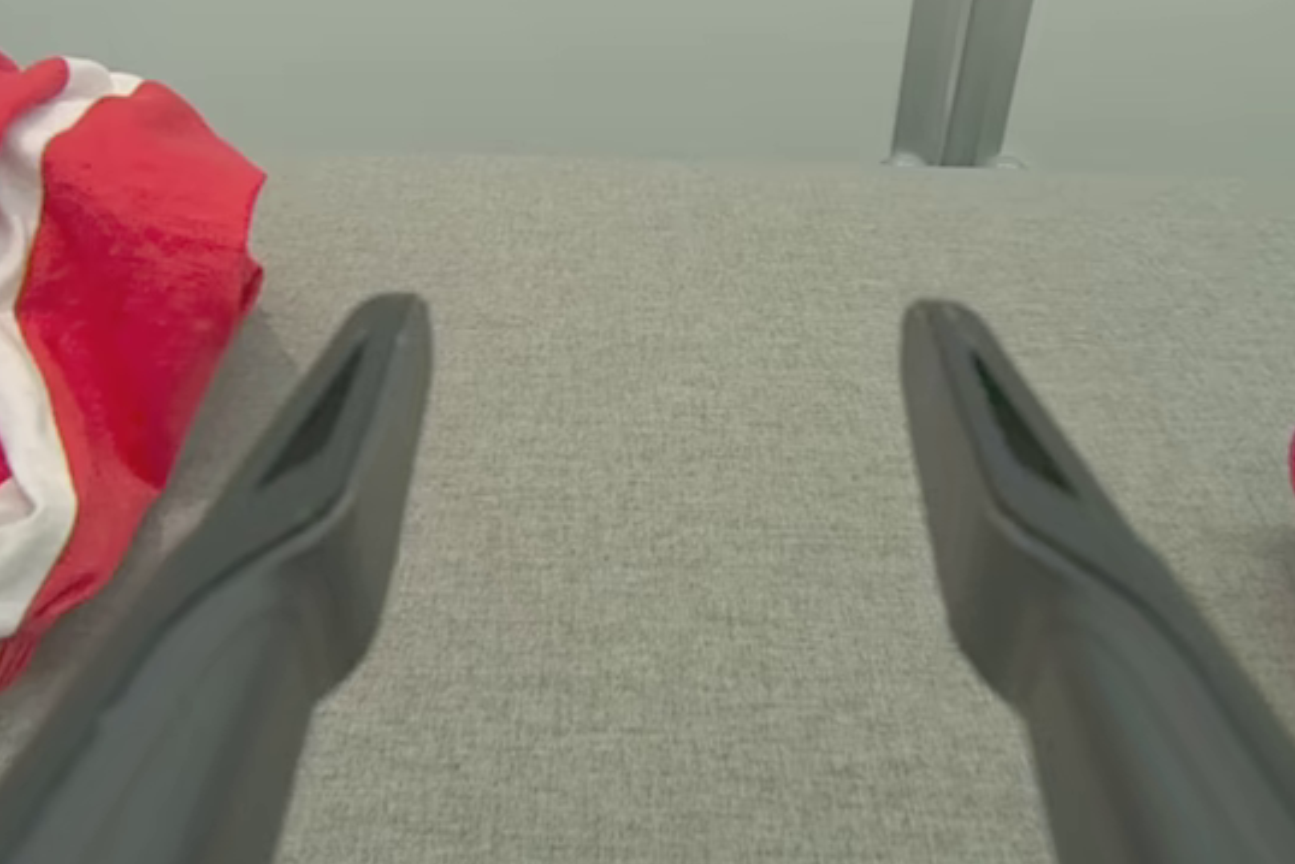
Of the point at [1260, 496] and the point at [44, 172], the point at [44, 172] is higher.
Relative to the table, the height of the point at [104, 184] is 7.8 cm.
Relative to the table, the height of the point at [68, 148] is 8.4 cm.
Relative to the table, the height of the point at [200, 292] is 5.7 cm.
